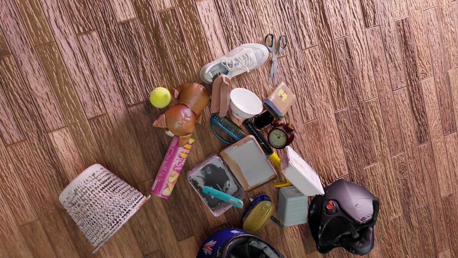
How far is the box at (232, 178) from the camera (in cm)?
110.2
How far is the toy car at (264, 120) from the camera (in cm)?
112.7
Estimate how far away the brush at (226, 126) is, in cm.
110.2
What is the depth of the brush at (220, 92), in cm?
102.1
